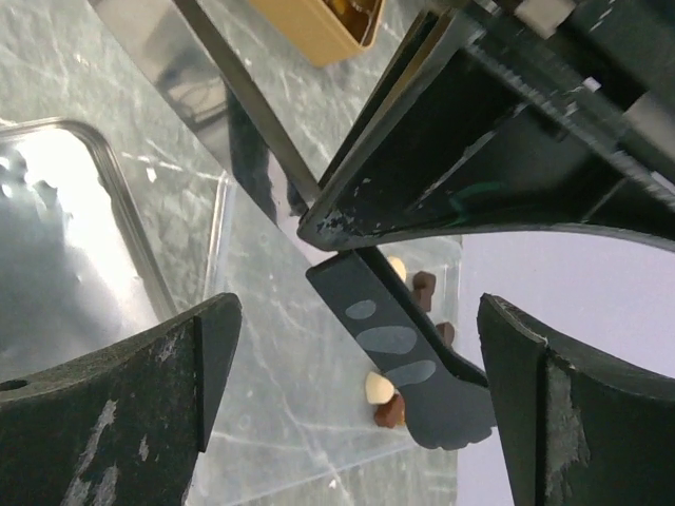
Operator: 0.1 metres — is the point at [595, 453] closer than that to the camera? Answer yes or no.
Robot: yes
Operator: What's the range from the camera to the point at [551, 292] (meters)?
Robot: 0.556
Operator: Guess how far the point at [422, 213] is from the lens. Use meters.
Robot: 0.132
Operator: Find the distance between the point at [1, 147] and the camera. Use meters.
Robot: 0.251
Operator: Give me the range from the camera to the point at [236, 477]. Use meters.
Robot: 0.352
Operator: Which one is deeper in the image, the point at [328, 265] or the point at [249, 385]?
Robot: point at [249, 385]
